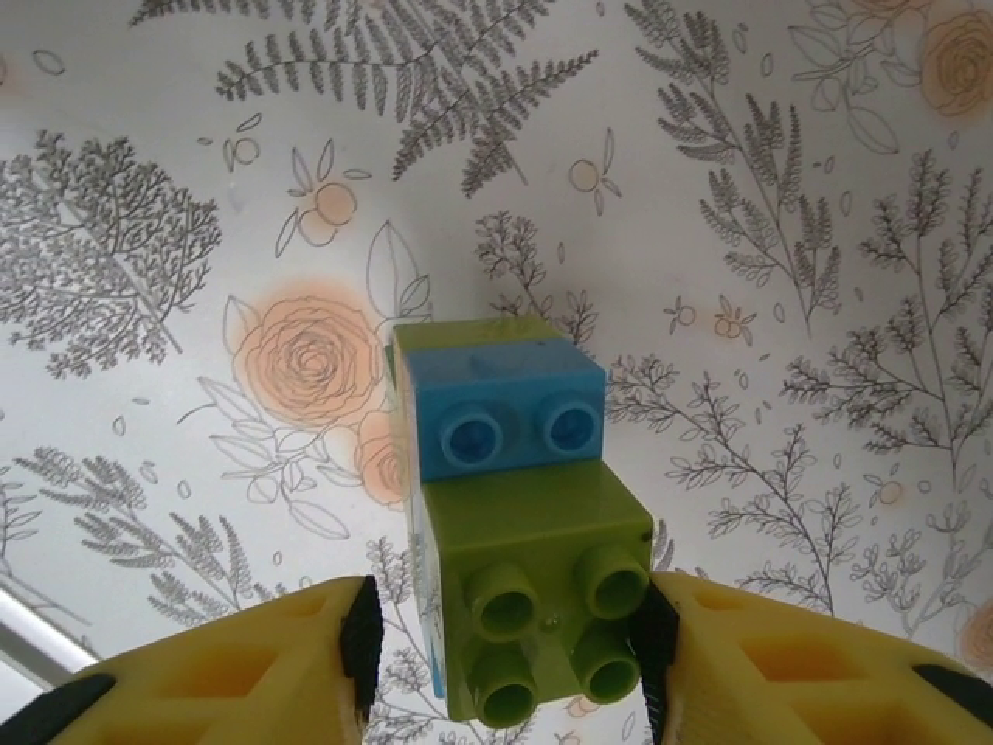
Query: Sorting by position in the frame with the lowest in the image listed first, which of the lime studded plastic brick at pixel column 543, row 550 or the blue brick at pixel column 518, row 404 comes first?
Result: The lime studded plastic brick.
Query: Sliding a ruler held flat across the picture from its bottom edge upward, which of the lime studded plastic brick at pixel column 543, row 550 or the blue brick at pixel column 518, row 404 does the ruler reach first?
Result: The lime studded plastic brick.
